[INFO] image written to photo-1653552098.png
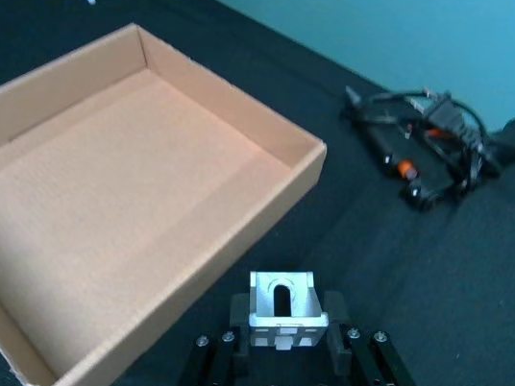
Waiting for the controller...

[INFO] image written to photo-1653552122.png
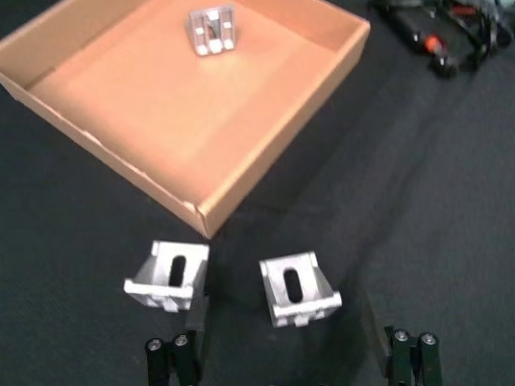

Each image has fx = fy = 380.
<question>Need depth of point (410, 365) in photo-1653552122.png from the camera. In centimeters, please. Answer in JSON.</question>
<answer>{"answer_cm": 12.9}</answer>
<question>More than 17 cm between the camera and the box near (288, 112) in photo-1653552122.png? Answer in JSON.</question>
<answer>{"answer": true}</answer>
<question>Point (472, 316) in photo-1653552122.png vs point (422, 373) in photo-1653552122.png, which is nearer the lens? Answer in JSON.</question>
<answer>{"answer": "point (422, 373) in photo-1653552122.png"}</answer>
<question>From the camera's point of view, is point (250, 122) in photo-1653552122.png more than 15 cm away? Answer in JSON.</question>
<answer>{"answer": true}</answer>
